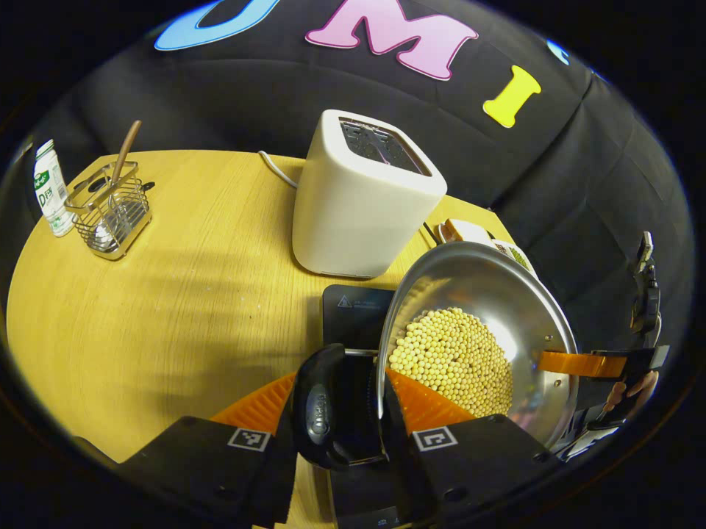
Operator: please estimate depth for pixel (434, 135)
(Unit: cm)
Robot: 53.3 cm
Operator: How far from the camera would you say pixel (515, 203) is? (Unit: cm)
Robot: 78.5 cm
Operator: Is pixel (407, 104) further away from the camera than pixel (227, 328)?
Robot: yes
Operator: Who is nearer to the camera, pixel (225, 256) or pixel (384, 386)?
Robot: pixel (384, 386)
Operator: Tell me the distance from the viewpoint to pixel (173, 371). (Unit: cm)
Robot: 15.7 cm
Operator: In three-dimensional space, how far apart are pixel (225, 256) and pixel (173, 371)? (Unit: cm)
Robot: 17.0 cm
